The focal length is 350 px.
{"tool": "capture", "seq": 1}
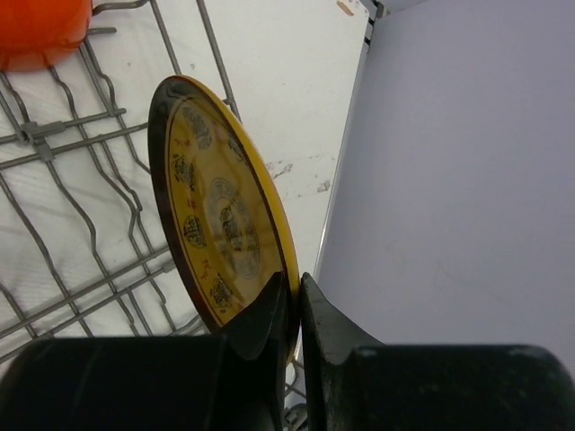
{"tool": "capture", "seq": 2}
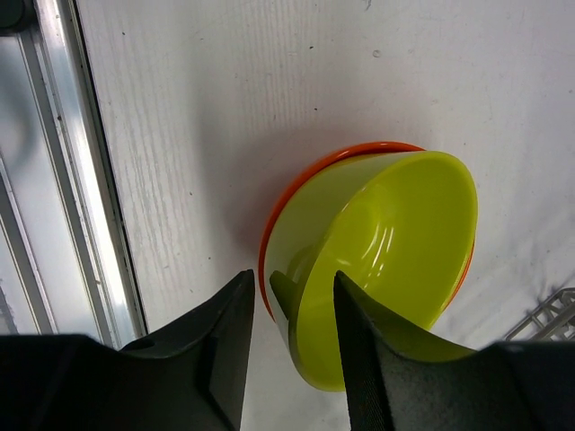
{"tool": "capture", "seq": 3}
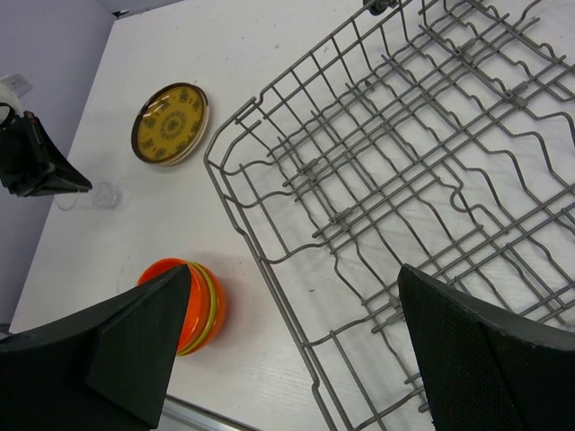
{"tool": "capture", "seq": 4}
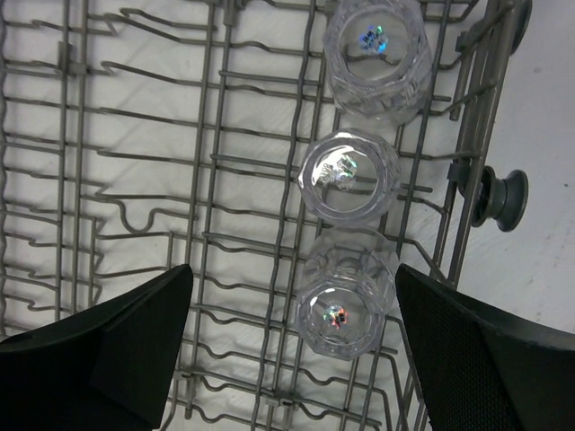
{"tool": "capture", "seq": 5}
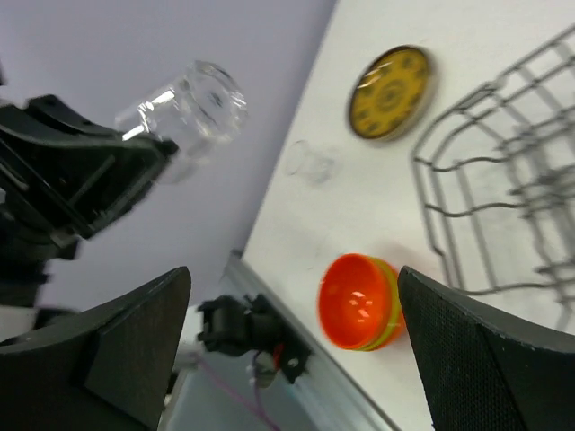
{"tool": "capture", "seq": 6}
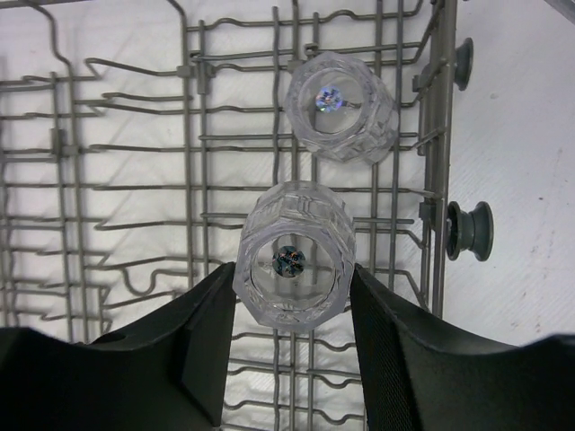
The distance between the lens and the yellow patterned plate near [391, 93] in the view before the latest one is 21.2 in.
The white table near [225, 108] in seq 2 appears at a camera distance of 7.3 in.
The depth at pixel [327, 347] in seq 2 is 6.8 in.
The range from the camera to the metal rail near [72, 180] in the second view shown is 6.9 in.
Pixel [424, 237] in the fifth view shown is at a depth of 17.6 in.
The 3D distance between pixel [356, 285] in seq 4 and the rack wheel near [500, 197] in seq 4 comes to 3.0 in.
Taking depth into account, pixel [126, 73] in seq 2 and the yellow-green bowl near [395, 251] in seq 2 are 6.6 in apart.
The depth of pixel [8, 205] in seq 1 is 9.1 in.
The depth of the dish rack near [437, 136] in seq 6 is 6.2 in.
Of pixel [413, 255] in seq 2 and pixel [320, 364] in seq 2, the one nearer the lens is pixel [320, 364] in seq 2.
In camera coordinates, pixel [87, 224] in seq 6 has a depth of 11.7 in.
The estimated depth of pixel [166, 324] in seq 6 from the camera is 3.2 in.
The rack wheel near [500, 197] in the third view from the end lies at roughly 6.1 in from the camera.
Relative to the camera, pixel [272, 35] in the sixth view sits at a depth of 9.9 in.
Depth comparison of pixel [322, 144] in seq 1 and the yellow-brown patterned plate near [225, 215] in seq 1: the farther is pixel [322, 144] in seq 1.
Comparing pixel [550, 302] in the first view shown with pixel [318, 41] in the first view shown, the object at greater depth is pixel [318, 41] in the first view shown.
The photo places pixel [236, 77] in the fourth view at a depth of 9.9 in.
